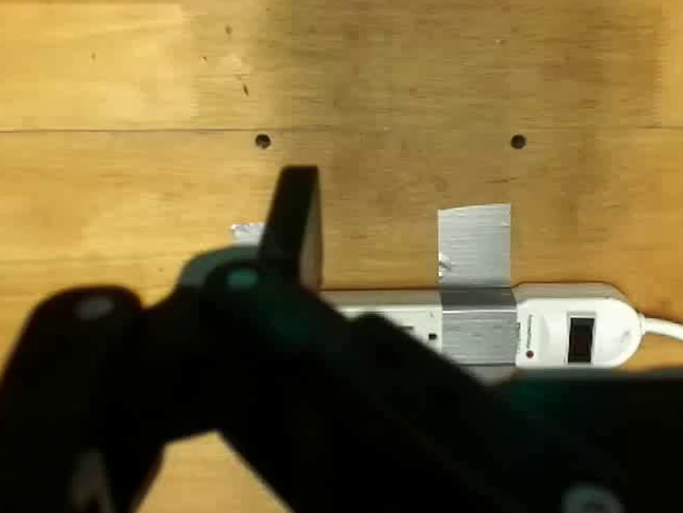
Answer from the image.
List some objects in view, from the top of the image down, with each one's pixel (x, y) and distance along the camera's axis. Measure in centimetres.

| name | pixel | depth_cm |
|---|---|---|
| gray duct tape | [246, 233] | 49.7 |
| gray duct tape | [474, 241] | 50.0 |
| white power strip | [560, 324] | 48.5 |
| gray duct tape | [481, 326] | 48.7 |

